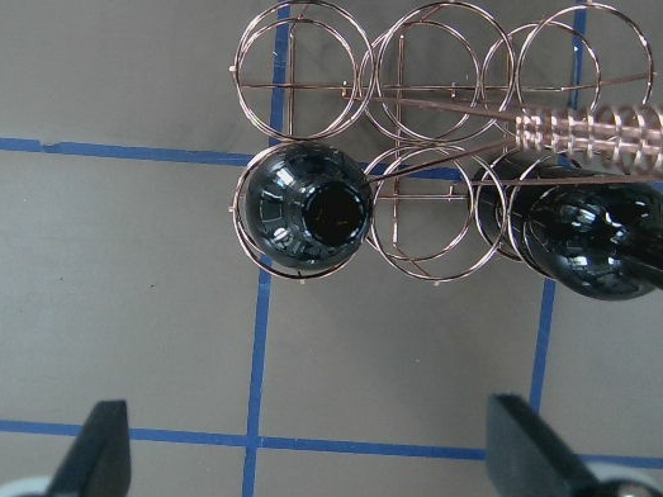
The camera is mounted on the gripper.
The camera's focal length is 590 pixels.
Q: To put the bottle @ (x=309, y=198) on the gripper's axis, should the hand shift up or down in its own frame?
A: Up.
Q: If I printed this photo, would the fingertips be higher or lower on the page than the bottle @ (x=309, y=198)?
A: Lower.
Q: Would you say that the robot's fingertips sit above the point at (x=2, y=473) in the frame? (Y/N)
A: Y.
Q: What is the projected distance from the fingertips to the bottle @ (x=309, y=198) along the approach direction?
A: Approx. 7.2 centimeters.
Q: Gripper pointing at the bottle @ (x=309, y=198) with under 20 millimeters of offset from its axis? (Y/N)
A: N
